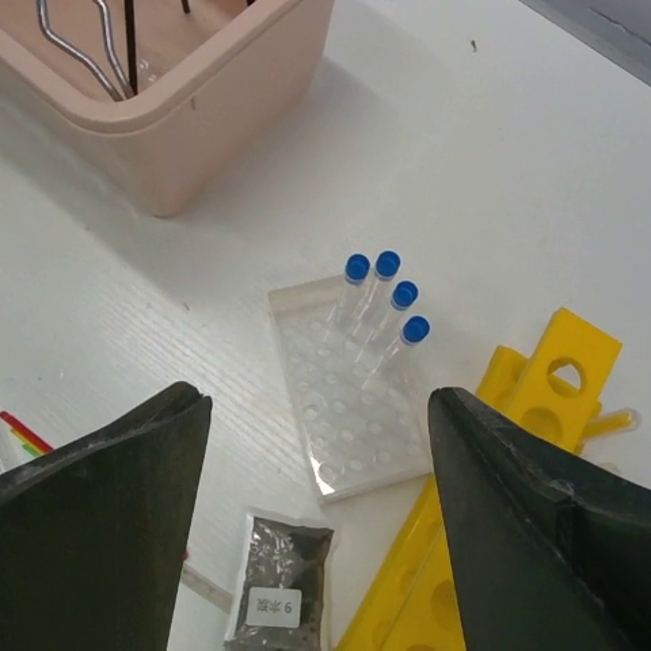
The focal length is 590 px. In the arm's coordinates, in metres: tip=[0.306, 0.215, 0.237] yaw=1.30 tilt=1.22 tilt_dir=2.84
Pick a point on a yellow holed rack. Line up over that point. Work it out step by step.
Yellow holed rack: pixel (404, 620)
Going straight down, the gripper lands at: (289, 476)
Gap right in the picture ≈ 0.051 m
Gap up in the picture ≈ -0.071 m
Picture right, in the arm's axes = (cos(yaw), sin(yaw)) = (cos(1.30), sin(1.30)) = (0.267, 0.964)
Picture up, in the arm's axes = (-sin(yaw), cos(yaw)) = (-0.964, 0.267)
Move = gap right × picture right + gap up × picture up = 0.051 × (0.267, 0.964) + (-0.071) × (-0.964, 0.267) = (0.082, 0.030) m
New position = tip + move = (0.306, 0.215) + (0.082, 0.030) = (0.388, 0.245) m
Distance to move = √(0.082² + 0.030²) = 0.087 m
Lined up before moving (within 0.02 m)? 0.087 ≥ 0.02, so no
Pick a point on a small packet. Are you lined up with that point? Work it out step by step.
Small packet: pixel (277, 620)
Going straight down, the gripper lands at: (289, 476)
Gap right in the picture ≈ -0.004 m
Gap up in the picture ≈ -0.081 m
Picture right, in the arm's axes = (cos(yaw), sin(yaw)) = (cos(1.30), sin(1.30)) = (0.267, 0.964)
Picture up, in the arm's axes = (-sin(yaw), cos(yaw)) = (-0.964, 0.267)
Move = gap right × picture right + gap up × picture up = -0.004 × (0.267, 0.964) + (-0.081) × (-0.964, 0.267) = (0.077, -0.025) m
New position = tip + move = (0.306, 0.215) + (0.077, -0.025) = (0.383, 0.190) m
Distance to move = √(0.077² + (-0.025)²) = 0.081 m
Lined up (within 0.02 m)? 0.081 ≥ 0.02, so no
